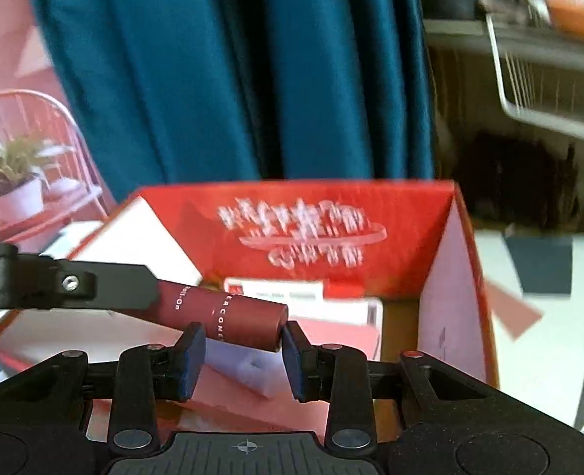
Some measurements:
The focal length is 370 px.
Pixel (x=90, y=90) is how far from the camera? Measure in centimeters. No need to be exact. 41
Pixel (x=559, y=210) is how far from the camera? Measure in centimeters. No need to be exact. 64
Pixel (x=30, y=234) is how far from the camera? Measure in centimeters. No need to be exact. 79
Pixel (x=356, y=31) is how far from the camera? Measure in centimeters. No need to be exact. 38
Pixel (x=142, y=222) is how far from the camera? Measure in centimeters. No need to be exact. 35
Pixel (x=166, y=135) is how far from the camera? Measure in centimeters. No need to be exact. 45
